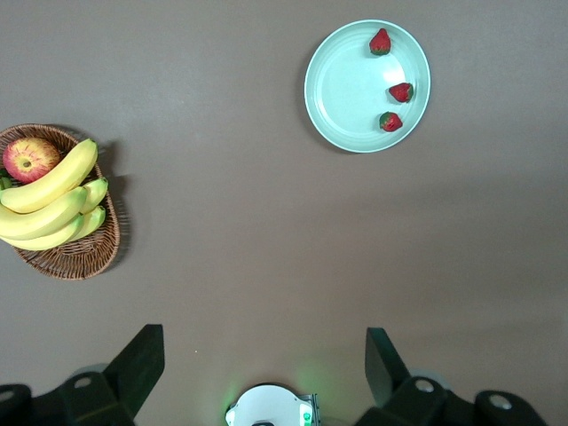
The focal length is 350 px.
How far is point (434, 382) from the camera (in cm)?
10.6
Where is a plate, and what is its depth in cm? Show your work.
Position in the image: (348, 82)
Endpoints: (367, 19), (367, 152)
Size in the image = 152 - 19 = 133 px
Real size ≈ 19.9 cm
Depth = focal length · real size / size in the image = 350 · 19.9 / 133 = 52.4 cm
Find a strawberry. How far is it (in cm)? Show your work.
Position in the image: (379, 44)
Endpoints: (377, 33), (382, 54)
Size in the image = √((382 - 377)² + (54 - 33)²) = 22 px
Real size ≈ 3.3 cm
Depth = focal length · real size / size in the image = 350 · 3.3 / 22 = 52.5 cm
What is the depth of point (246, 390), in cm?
74.0
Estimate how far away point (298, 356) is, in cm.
71.4
